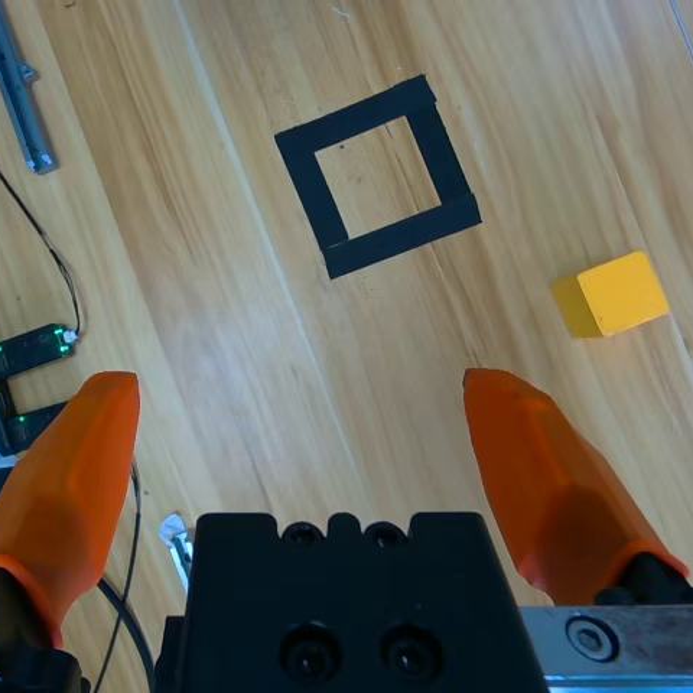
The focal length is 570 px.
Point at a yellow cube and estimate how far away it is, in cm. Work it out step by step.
Location: (615, 296)
Opposite edges: (599, 266), (623, 330)
Span in the image = √((623 − 599)² + (330 − 266)²) = 68 px
Physical span ≈ 3.8 cm
Depth = focal length × physical span ÷ span in the image = 570 × 3.8 ÷ 68 = 31.9 cm
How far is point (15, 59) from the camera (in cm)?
36.9
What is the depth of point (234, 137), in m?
0.371
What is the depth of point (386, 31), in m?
0.361
